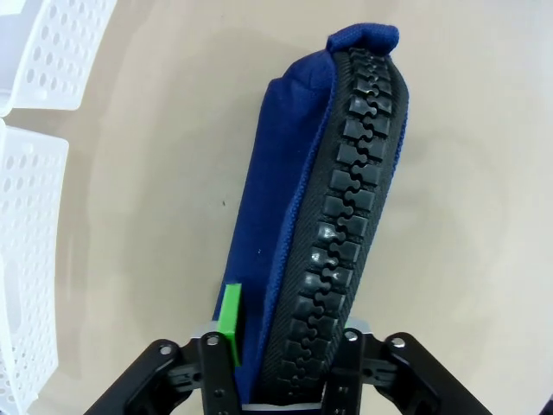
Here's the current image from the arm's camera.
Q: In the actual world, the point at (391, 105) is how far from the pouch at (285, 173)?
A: 5.8 cm or so.
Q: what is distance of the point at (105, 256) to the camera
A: 19.0 cm from the camera.
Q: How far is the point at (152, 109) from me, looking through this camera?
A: Estimated at 17.5 cm.
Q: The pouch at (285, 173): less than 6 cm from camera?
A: No.
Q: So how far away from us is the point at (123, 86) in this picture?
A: The depth is 17.2 cm.
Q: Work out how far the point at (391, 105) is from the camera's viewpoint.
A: 9.2 cm or so.
